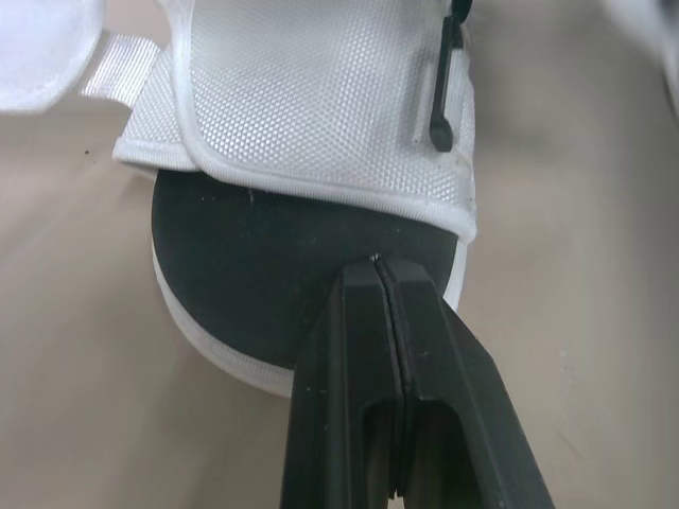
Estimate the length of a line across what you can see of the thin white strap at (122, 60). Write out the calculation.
Real span: about 2.2 cm
Edges: (106, 98), (134, 36)
Span in the image = sqrt((134 - 106)^2 + (98 - 36)^2) = 68 px
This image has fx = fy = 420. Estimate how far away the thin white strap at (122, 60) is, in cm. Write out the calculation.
Depth = focal length * real span / span in the image = 420 * 2.2 / 68 = 13.6 cm
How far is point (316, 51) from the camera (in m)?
0.107
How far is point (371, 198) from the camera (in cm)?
9.6
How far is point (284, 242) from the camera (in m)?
0.097
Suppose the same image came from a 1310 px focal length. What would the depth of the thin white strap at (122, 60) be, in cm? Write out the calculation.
Depth = focal length * real span / span in the image = 1310 * 2.2 / 68 = 42.4 cm
